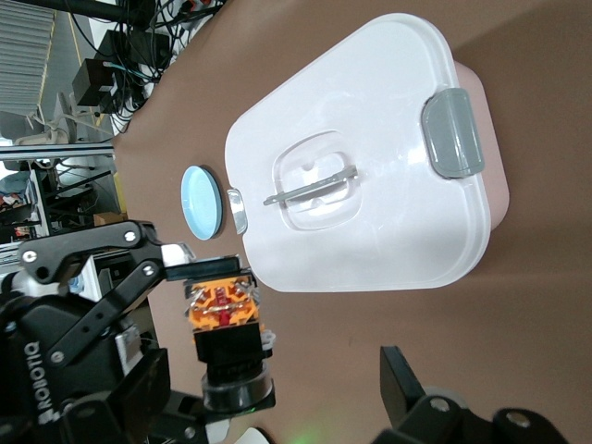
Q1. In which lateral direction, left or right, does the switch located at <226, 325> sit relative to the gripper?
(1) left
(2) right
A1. (1)

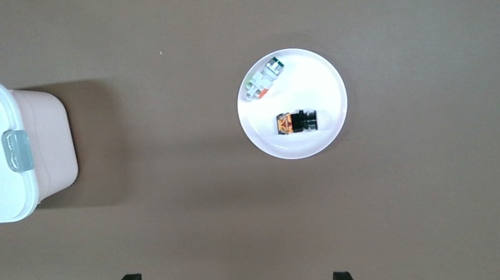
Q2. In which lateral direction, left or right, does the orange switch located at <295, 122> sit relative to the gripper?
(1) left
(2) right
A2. (2)

